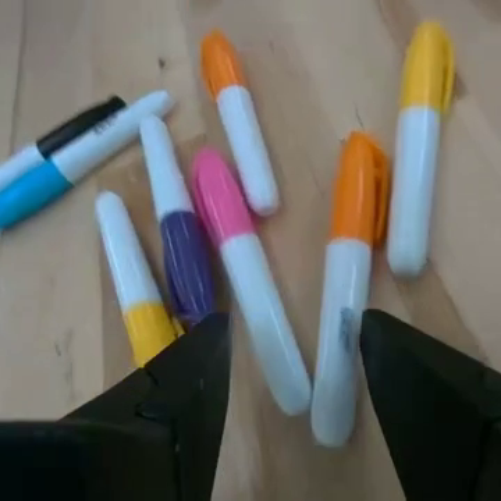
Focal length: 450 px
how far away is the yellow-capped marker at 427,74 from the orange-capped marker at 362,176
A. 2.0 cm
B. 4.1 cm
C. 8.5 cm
B
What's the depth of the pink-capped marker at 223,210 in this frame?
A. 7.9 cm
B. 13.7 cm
B
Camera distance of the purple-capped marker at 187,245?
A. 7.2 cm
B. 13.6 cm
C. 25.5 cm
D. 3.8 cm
B
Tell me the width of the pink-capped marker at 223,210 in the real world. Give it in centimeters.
1.2 cm
